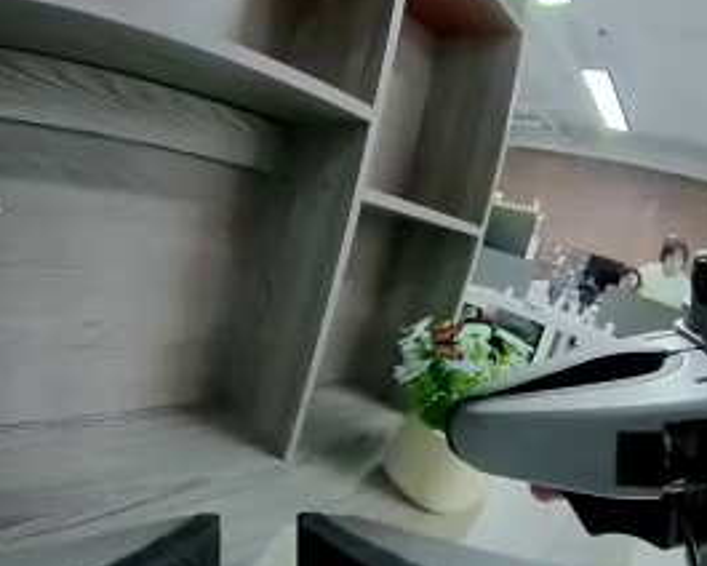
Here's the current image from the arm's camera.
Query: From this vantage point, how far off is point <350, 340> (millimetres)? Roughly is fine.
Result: 609 mm
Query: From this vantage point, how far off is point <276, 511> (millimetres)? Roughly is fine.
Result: 308 mm
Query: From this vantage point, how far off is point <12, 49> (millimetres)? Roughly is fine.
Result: 204 mm
